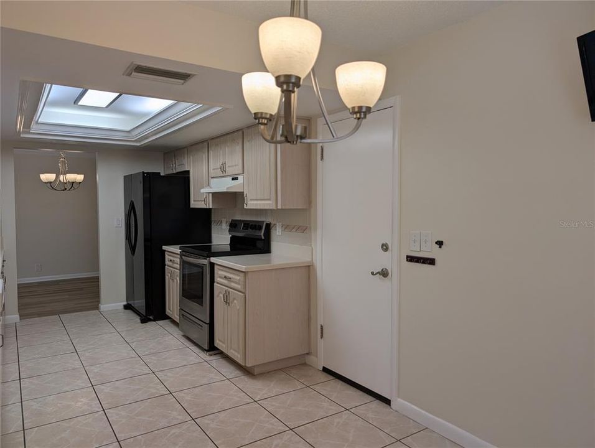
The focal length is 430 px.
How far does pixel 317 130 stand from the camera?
136 inches

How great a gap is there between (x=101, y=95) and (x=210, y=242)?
2.10 meters

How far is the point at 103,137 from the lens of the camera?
16.0ft

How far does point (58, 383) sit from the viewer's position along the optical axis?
10.5 ft

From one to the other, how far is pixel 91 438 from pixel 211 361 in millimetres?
1297

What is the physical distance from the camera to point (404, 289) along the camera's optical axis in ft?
8.92

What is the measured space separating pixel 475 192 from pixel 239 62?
4.80 ft

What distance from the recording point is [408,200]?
8.74ft

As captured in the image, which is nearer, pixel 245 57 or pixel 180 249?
pixel 245 57

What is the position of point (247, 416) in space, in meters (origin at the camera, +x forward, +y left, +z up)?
(2.72, 0.32, -1.23)

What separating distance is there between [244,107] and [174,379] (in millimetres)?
2143

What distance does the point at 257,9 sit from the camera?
220 cm

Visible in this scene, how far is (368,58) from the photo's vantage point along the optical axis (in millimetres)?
2859

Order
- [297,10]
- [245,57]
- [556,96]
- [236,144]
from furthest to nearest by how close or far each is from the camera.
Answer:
[236,144] → [245,57] → [556,96] → [297,10]

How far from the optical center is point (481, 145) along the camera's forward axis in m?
2.25

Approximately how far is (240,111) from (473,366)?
236 centimetres

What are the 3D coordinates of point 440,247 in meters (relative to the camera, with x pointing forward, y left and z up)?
(2.48, -0.83, -0.14)

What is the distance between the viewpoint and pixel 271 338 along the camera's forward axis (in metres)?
3.38

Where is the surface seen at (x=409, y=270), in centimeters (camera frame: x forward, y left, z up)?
(268, -71, -29)

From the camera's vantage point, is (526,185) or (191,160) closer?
(526,185)

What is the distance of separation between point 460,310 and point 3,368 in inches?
141

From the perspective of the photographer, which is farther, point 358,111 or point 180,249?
point 180,249

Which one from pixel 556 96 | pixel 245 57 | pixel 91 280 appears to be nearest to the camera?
pixel 556 96
